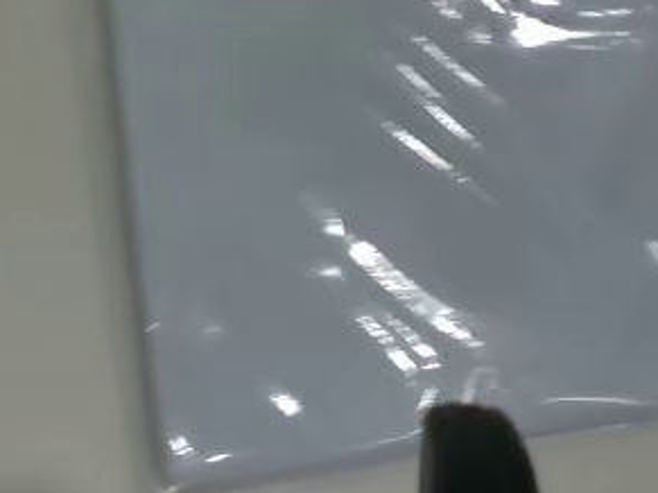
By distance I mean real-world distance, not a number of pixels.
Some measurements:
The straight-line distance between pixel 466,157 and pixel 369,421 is 8.2 cm.
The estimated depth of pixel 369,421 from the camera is 38.9 cm.
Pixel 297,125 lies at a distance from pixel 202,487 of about 10.7 cm.
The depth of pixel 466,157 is 40.4 cm.
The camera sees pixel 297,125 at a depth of 40.1 cm.
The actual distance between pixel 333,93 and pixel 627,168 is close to 8.8 cm.
